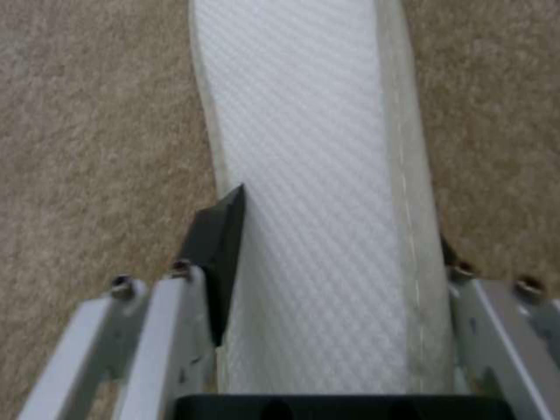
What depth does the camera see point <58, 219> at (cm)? Around 14.5 cm.
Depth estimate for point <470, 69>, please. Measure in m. It's 0.119 m away.
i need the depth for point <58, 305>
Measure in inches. Around 5.1 in.
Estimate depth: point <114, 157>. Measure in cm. I'd say 14.9 cm.
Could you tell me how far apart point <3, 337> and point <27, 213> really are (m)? The distance is about 0.049 m.
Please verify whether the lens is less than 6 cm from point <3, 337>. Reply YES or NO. NO
